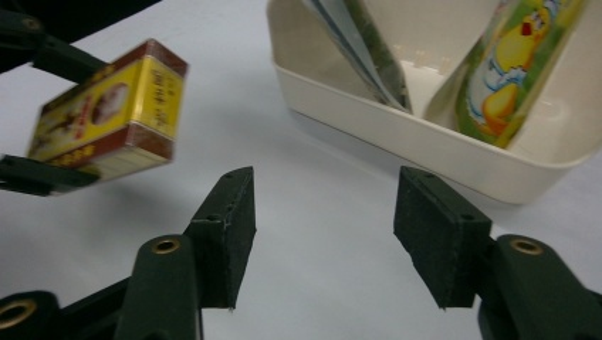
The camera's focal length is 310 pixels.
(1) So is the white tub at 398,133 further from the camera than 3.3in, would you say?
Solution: Yes
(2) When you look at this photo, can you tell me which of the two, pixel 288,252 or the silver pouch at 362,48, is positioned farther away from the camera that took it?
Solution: pixel 288,252
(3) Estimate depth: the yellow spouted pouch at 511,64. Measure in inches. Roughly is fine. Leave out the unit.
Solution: 7
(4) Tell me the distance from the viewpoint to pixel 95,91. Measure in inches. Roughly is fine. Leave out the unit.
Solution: 7
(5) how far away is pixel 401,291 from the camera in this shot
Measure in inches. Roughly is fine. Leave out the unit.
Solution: 7
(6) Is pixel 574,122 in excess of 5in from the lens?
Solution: Yes
